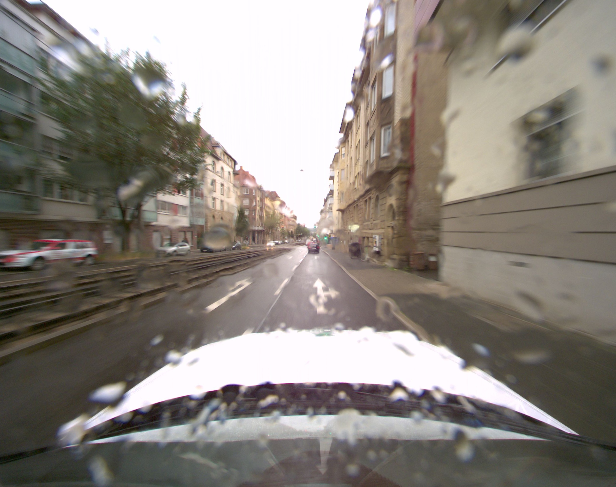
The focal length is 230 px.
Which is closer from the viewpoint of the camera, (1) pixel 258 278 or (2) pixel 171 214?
(1) pixel 258 278

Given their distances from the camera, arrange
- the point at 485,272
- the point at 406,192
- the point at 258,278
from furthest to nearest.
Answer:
the point at 406,192
the point at 258,278
the point at 485,272

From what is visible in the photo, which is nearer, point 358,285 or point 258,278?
point 358,285

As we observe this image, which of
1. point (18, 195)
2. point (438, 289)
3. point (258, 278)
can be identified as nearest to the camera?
point (438, 289)

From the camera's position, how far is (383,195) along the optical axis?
47.7 ft

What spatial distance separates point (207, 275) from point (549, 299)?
35.3 ft

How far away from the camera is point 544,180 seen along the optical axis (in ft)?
13.5

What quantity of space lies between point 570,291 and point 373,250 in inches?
523

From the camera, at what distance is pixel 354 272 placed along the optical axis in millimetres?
10974

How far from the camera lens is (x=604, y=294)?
327cm

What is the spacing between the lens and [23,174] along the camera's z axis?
14.9m

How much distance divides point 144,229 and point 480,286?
29.8 m

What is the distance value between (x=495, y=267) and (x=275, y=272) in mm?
8794

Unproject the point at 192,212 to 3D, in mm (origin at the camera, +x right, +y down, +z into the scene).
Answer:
(-20722, -5116, 39896)

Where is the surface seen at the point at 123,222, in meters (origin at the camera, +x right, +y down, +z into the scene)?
(-14.90, -1.55, 18.17)

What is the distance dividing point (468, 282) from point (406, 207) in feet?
21.1

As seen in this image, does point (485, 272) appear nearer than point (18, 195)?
Yes

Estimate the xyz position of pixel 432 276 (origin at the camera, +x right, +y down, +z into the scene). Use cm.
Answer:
(493, 137, 944)

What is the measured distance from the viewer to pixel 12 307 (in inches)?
189

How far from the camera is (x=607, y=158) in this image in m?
3.29

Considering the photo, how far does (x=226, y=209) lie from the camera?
48314 millimetres

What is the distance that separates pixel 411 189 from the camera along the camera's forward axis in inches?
467

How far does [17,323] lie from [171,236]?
2875cm
